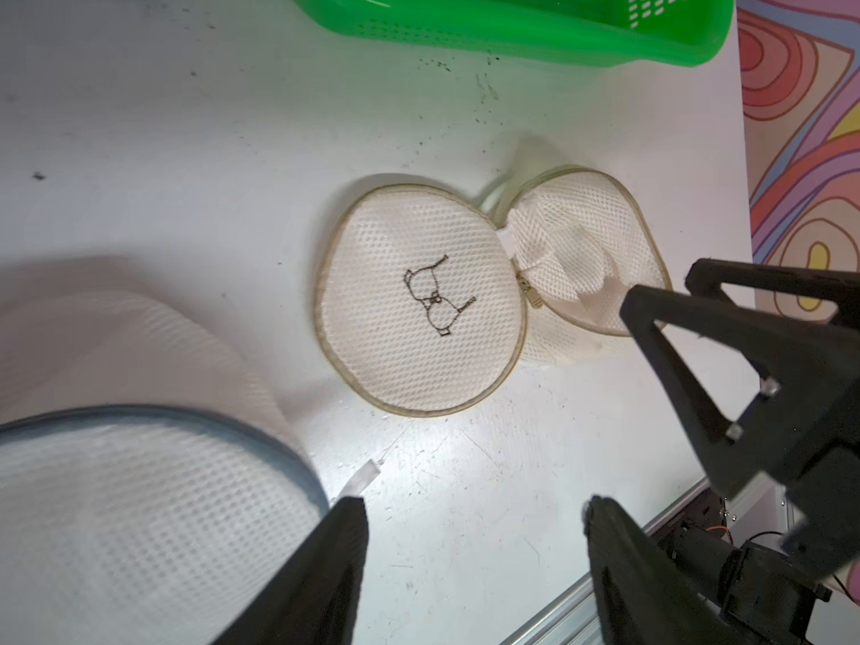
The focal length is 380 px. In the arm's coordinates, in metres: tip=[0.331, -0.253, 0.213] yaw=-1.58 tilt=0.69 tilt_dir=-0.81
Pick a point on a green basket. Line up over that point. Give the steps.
Green basket: pixel (433, 0)
Going straight down, the gripper lands at: (332, 380)
Offset right in the image ≈ 0.030 m
Offset up in the image ≈ 0.190 m
Image right, in the arm's axes = (cos(yaw), sin(yaw)) = (cos(-1.58), sin(-1.58)) = (-0.009, -1.000)
Image up, in the arm's axes = (-sin(yaw), cos(yaw)) = (1.000, -0.009)
Move = offset right · image right + offset up · image up = 0.030 · (-0.009, -1.000) + 0.190 · (1.000, -0.009) = (0.190, -0.032) m
New position = tip + move = (0.331, -0.253) + (0.190, -0.032) = (0.521, -0.285) m
Distance to move = √(0.190² + (-0.032)²) = 0.193 m
Already lined up (within 0.02 m)? 0.193 ≥ 0.02, so no
